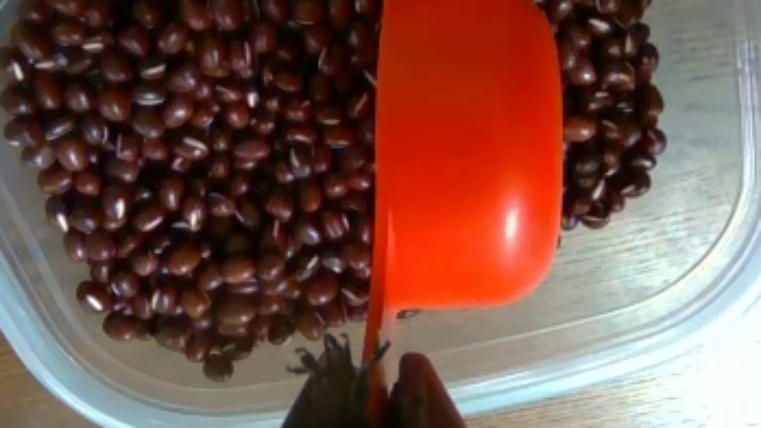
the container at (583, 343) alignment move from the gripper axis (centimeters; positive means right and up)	+4.1, -3.1
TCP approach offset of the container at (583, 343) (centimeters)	4.3
